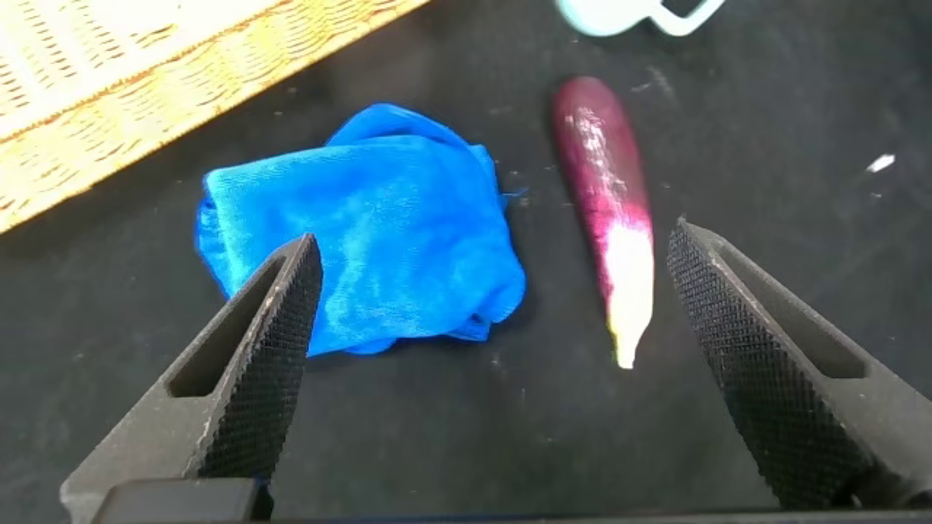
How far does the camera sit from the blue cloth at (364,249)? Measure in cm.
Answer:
23.2 centimetres, roughly.
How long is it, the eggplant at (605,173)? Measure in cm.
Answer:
About 15.1 centimetres.
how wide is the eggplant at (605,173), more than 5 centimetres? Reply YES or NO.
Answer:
NO.
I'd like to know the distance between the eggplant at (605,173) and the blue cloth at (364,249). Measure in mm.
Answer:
About 140 millimetres.
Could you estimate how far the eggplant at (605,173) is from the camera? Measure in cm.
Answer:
About 26.5 centimetres from the camera.
